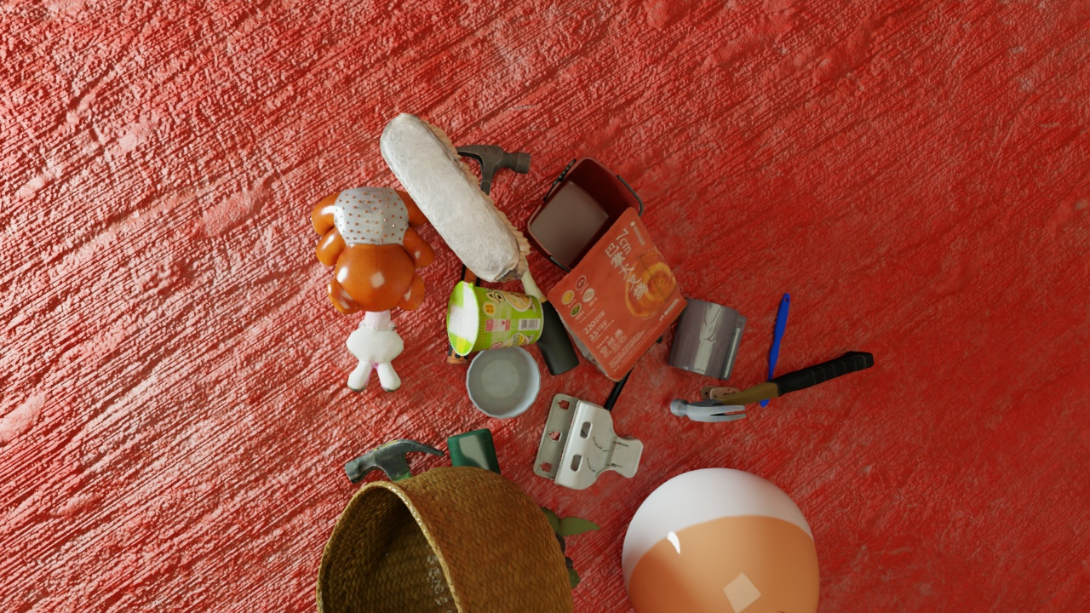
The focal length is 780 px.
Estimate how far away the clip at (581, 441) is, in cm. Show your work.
Edges: (541, 435), (639, 463)
True span across the view ~ 14.6 cm
Span in the image = sqrt((639 - 541)**2 + (463 - 435)**2) = 102 px
Depth = focal length * true span / span in the image = 780 * 14.6 / 102 = 111.6 cm
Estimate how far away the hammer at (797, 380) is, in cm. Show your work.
Edges: (673, 414), (873, 363)
True span across the view ~ 30.4 cm
Span in the image = sqrt((873 - 673)**2 + (414 - 363)**2) = 206 px
Depth = focal length * true span / span in the image = 780 * 30.4 / 206 = 115.1 cm
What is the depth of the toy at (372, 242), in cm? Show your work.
Edges: (372, 187), (372, 312)
True span across the view ~ 16.9 cm
Span in the image = 312 - 187 = 125 px
Depth = focal length * true span / span in the image = 780 * 16.9 / 125 = 105.5 cm
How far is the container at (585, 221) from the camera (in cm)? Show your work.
Edges: (542, 253), (620, 175)
True span across the view ~ 14.8 cm
Span in the image = sqrt((620 - 542)**2 + (253 - 175)**2) = 110 px
Depth = focal length * true span / span in the image = 780 * 14.8 / 110 = 104.9 cm
